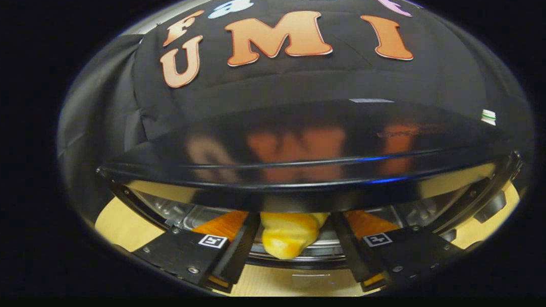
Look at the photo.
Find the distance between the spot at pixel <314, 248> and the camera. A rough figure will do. 12 centimeters
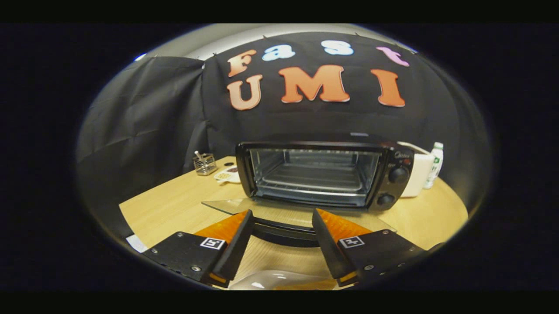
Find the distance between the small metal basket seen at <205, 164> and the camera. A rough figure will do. 56 centimeters
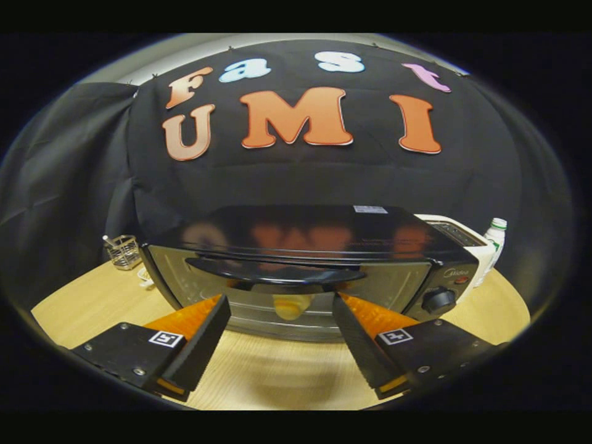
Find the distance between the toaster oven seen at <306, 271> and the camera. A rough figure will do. 14 centimeters
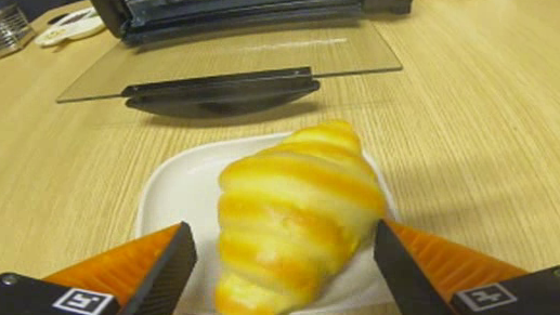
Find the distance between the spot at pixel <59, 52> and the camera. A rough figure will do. 45 centimeters
